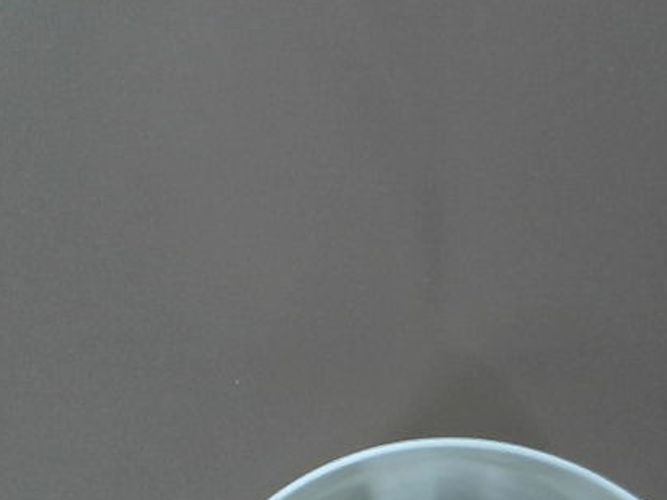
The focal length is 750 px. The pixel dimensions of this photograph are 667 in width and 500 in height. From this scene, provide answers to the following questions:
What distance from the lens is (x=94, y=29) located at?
0.211 m

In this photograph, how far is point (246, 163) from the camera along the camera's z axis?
0.201m

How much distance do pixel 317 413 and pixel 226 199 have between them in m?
0.061

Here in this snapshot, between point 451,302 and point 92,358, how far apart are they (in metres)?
0.096

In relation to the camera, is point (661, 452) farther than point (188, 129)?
No

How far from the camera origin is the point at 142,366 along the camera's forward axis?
199 mm

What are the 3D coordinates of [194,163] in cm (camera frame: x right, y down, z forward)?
(-3.7, -2.3, 20.3)

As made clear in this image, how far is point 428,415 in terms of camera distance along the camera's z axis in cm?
18.7

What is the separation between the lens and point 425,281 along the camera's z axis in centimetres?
19.1

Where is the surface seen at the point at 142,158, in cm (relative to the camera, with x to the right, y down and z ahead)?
(-5.1, -2.4, 20.5)

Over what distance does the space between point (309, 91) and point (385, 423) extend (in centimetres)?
8.9

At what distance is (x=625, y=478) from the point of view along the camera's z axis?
0.178 m

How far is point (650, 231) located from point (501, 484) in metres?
0.072

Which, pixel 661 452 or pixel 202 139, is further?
pixel 202 139

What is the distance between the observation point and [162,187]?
0.667 ft

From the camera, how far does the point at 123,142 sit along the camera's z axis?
8.12 inches

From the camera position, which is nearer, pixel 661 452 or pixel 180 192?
pixel 661 452

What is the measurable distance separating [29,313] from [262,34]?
97mm

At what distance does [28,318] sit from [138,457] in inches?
1.90

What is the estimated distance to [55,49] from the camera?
21.2 cm

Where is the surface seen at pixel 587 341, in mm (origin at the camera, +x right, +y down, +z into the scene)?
(63, 23, 183)
